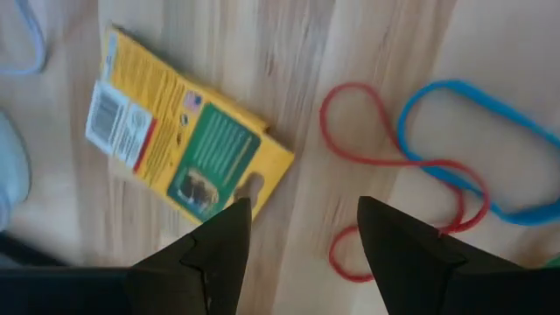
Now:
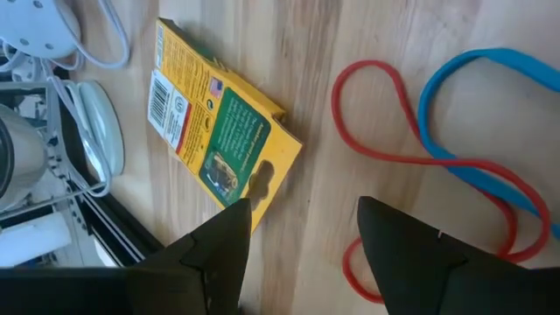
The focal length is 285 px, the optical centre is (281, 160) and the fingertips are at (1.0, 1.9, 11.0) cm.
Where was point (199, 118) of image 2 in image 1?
[168, 134]
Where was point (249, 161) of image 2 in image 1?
[235, 174]
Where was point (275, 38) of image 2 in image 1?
[257, 58]
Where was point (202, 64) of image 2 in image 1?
[175, 77]
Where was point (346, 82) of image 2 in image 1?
[331, 100]
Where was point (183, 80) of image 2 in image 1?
[145, 94]
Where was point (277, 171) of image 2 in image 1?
[267, 181]
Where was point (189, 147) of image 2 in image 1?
[152, 164]
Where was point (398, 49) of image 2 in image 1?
[378, 75]
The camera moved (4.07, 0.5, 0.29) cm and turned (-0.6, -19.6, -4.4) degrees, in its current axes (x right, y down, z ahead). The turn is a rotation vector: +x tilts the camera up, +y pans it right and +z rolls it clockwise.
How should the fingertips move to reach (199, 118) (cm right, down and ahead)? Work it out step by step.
Match in image 1: (168, 134)
Lens distortion: small
With the camera's turn undone = (168, 134) rotated by (0.6, 19.6, 4.4) degrees = (273, 128)
Shift in x = 273 - 199 = 74 px
Pixels from centre = 273 - 281 = -8 px
Depth = (focal length · move right - pixels from centre · move ahead) / shift = (285 · 4.07 - (-8) · 0.29) / 74 = (1159.95 - (-2.32)) / 74 = 1162.27 / 74 = 15.7 cm
Right of the camera = (x - centre x) · depth / focal length = (199 - 281) · 15.7 / 285 = -4.5 cm
Down from the camera = (y - centre y) · depth / focal length = (118 - 160) · 15.7 / 285 = -2.3 cm
From the fingertips = (right, down, depth) - fingertips = (-4.5, -2.3, 15.7) - (1.0, 1.9, 11.0) = (-5.5, -4.2, 4.7) cm
Is that point where the fingertips would close? no
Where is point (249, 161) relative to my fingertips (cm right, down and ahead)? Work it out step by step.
Match in image 1: (235, 174)
Lens distortion: small
With the camera's turn undone = (235, 174) rotated by (0.6, 19.6, 4.4) degrees = (333, 171)
Shift in x = 333 - 249 = 84 px
Pixels from centre = 333 - 281 = 52 px
Depth = (focal length · move right - pixels from centre · move ahead) / shift = (285 · 4.07 - 52 · 0.29) / 84 = (1159.95 - 15.08) / 84 = 1144.87 / 84 = 13.6 cm
Right of the camera = (x - centre x) · depth / focal length = (249 - 281) · 13.6 / 285 = -1.5 cm
Down from the camera = (y - centre y) · depth / focal length = (161 - 160) · 13.6 / 285 = 0.0 cm
From the fingertips = (right, down, depth) - fingertips = (-1.5, 0.0, 13.6) - (1.0, 1.9, 11.0) = (-2.5, -1.9, 2.6) cm
Is that point where the fingertips would close? no
